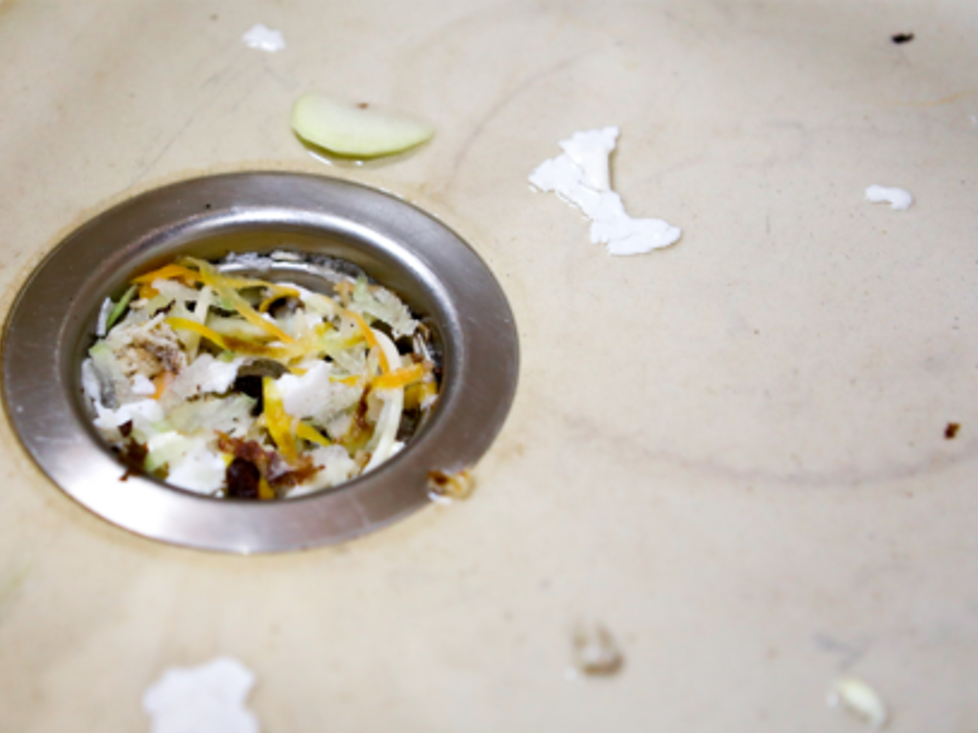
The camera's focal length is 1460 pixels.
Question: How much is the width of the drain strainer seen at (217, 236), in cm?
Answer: ~11.1 cm

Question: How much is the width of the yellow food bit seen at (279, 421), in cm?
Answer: ~0.5 cm

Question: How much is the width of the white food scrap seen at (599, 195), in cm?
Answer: ~1.7 cm

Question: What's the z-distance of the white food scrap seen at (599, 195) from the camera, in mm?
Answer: ~340 mm

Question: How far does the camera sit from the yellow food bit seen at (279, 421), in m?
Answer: ~0.316 m

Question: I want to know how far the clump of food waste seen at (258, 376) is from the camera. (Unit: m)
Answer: ~0.333 m

